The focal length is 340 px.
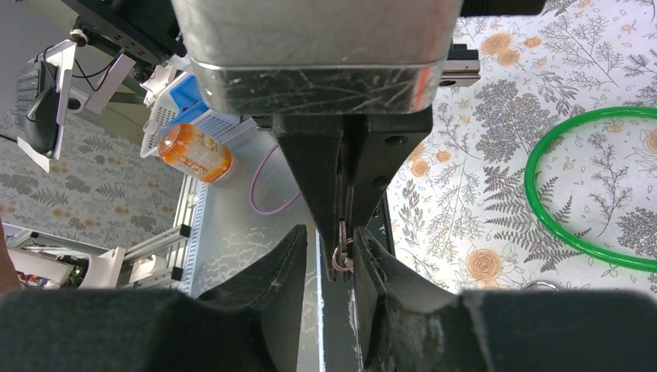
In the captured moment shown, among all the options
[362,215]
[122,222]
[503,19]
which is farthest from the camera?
[122,222]

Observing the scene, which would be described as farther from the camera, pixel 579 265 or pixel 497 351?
pixel 579 265

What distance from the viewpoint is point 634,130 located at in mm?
385

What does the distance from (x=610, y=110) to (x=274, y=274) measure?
1.583 feet

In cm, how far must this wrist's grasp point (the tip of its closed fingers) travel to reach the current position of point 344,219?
1.1

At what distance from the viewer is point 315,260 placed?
0.563 meters

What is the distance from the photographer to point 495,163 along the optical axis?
46.0 centimetres

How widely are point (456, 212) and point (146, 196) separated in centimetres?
217.9

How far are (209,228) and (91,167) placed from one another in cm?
164.6

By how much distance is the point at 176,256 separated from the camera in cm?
80.6

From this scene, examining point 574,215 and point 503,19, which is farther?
point 503,19

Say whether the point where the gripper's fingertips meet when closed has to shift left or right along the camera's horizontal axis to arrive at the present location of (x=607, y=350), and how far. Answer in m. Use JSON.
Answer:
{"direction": "right", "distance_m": 0.026}

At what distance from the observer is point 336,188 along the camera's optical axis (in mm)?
143

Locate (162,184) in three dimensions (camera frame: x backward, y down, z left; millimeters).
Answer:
(-2271, -40, 1153)

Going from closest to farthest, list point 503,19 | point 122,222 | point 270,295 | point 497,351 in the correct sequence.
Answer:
1. point 497,351
2. point 270,295
3. point 503,19
4. point 122,222

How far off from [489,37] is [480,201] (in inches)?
11.78

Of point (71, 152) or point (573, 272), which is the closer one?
point (573, 272)

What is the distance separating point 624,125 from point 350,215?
42.2 cm

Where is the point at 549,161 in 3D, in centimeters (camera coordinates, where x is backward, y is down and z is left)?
(-42.2, -3.6, -27.7)

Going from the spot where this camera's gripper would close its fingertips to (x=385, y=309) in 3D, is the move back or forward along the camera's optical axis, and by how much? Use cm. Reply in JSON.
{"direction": "back", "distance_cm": 8.5}

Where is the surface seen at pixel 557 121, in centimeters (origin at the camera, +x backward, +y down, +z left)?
(-43.7, -9.0, -29.7)

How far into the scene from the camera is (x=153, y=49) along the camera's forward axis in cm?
34.2

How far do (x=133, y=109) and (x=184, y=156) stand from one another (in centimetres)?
240.1

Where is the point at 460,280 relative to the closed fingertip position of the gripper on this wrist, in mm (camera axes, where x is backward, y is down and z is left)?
(-274, 96, -164)

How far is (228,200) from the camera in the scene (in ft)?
2.559

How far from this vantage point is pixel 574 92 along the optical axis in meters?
0.440

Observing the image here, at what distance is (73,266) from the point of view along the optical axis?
2.824 ft
